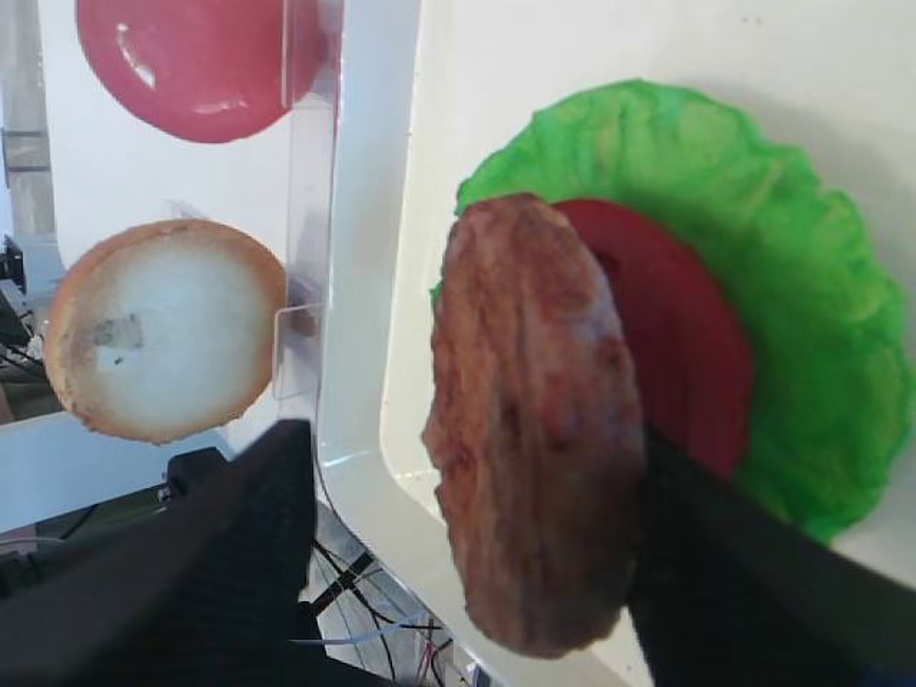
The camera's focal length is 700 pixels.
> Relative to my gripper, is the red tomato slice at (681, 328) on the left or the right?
right
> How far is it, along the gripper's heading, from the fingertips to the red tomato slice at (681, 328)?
2.4cm
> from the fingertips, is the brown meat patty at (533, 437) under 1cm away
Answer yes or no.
no
